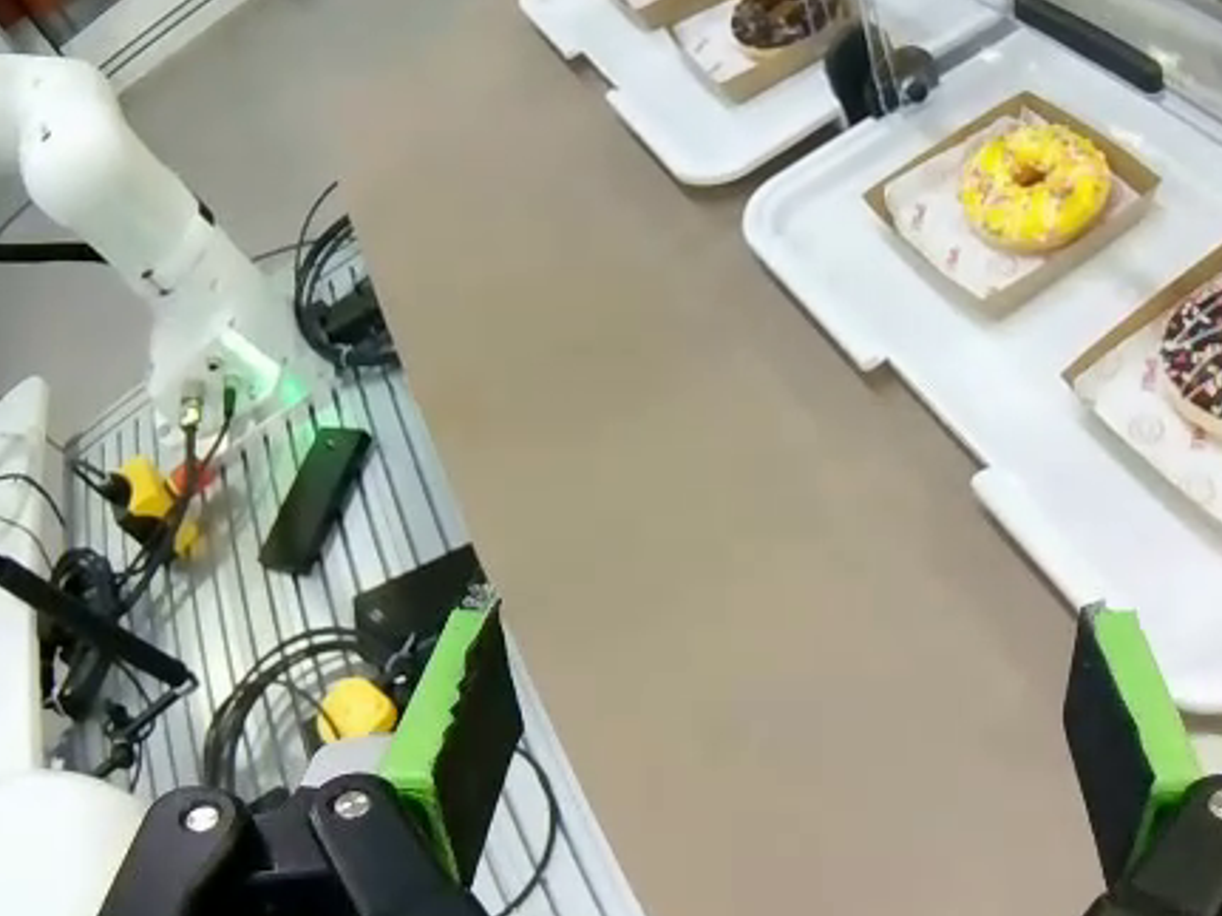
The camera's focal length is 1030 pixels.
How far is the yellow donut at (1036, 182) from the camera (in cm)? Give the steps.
Real size ≈ 9.3 cm
Opposite edges: (962, 188), (1110, 188)
Size in the image = 1110 − 962 = 148 px
Depth = focal length × real size / size in the image = 1030 × 9.3 / 148 = 64.7 cm
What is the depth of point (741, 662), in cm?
51.8
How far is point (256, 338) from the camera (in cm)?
98.0
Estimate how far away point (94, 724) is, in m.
0.803
